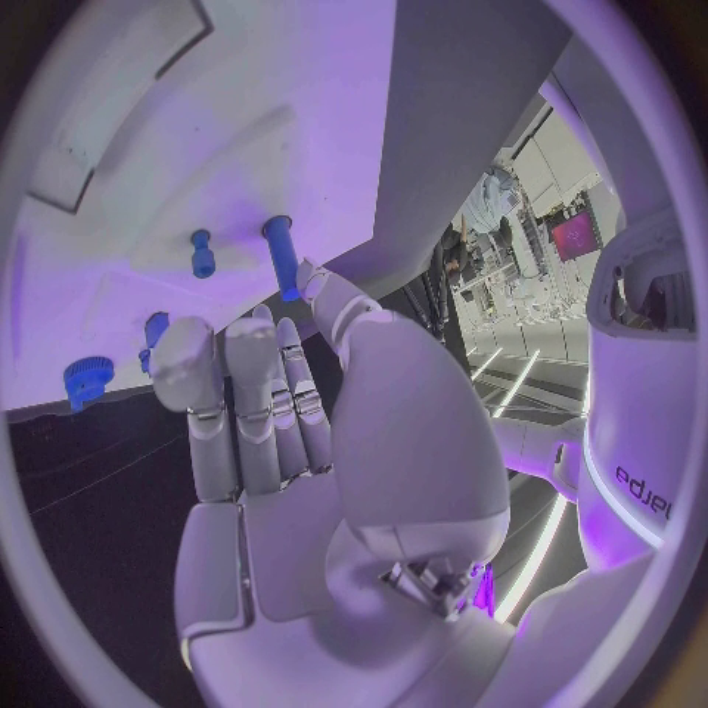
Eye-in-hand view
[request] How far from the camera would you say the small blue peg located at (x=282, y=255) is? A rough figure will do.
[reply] 110 millimetres
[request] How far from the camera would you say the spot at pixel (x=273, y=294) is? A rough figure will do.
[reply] 225 millimetres
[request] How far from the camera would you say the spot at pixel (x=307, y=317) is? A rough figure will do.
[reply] 411 millimetres
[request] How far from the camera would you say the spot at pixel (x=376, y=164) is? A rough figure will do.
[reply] 116 millimetres
